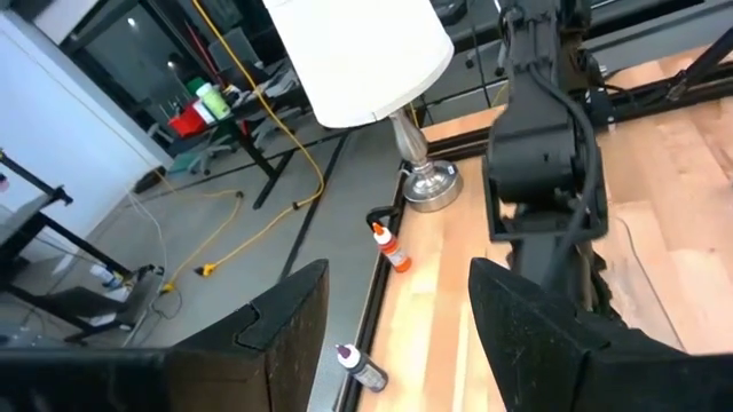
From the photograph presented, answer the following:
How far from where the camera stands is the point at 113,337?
287.5 centimetres

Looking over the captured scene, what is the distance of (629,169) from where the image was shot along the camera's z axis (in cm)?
61.5

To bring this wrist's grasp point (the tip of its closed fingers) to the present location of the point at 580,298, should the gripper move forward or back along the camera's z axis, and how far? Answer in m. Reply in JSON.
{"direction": "forward", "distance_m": 0.141}

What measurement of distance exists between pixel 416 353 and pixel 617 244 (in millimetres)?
339

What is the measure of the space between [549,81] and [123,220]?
548.2 centimetres

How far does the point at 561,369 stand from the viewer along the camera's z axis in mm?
65

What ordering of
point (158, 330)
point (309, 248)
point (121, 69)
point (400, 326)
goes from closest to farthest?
point (400, 326) < point (309, 248) < point (158, 330) < point (121, 69)

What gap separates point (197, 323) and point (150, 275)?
112.0cm

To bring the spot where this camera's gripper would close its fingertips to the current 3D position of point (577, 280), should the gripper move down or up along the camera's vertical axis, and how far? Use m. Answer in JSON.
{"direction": "down", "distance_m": 0.030}

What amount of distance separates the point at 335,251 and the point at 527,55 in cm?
205.9

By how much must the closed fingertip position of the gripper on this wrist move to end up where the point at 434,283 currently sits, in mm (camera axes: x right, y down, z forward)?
(103, 110, 538)

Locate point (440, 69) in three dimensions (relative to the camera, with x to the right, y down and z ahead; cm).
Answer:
(10.6, -21.3, 56.0)

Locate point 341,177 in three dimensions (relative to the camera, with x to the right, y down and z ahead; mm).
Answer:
(-221, -248, 2914)

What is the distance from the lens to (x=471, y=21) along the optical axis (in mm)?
995

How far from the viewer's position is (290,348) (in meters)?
0.068

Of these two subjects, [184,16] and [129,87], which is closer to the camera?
[184,16]

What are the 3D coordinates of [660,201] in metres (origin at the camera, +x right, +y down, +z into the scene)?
(0.434, -0.011, 0.549)

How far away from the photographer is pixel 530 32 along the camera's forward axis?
13.72 inches

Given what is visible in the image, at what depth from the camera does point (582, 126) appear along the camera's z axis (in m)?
0.273

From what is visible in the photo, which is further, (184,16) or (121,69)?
(121,69)

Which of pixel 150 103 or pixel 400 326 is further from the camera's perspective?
pixel 150 103

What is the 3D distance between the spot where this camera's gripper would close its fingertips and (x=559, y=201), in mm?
217

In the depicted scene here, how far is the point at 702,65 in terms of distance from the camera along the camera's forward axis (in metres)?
0.599

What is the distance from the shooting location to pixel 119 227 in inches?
179.09

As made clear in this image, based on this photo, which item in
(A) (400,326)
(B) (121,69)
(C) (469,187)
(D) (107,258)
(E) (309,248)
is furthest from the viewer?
(B) (121,69)

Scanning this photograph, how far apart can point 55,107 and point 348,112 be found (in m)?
5.326

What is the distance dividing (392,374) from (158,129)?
18.646 ft
